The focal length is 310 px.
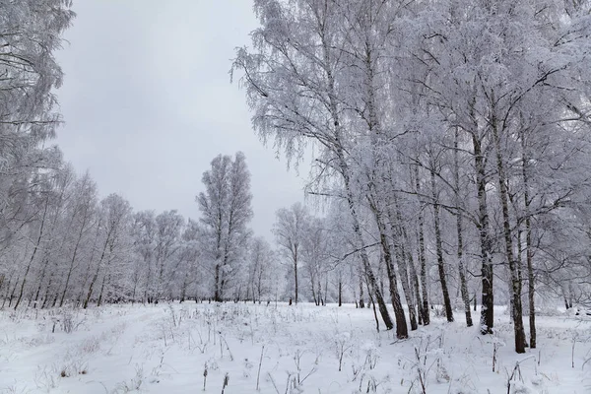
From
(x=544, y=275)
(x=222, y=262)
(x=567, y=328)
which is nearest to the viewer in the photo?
(x=544, y=275)

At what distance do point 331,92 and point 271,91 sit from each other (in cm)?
163

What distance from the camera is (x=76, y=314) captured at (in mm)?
14219

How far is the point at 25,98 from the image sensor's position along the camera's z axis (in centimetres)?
724

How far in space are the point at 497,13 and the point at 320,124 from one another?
439cm

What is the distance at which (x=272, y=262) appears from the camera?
148 feet

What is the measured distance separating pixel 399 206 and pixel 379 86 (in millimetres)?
3848

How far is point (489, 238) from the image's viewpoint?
6.58m

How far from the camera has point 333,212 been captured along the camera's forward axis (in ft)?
28.4

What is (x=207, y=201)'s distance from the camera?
69.9 feet

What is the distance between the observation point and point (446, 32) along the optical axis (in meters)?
6.43

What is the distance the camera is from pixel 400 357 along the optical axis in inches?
173

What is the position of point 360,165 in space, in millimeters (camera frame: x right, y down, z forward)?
(1408, -677, 6715)

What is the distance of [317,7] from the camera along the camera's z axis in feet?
29.3

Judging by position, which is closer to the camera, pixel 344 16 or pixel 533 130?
pixel 533 130

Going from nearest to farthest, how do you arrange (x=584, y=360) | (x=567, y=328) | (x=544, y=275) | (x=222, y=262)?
(x=584, y=360) < (x=544, y=275) < (x=567, y=328) < (x=222, y=262)

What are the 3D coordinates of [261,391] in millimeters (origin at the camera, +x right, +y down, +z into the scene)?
(-418, 2392, 3783)

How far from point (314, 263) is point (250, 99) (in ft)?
77.7

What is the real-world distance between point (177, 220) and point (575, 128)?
33.8 m

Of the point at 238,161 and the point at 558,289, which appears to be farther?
the point at 238,161

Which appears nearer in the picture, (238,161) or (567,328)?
(567,328)

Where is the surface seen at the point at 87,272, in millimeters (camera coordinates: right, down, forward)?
(-15321, 5542, 22625)

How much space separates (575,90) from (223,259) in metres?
18.0
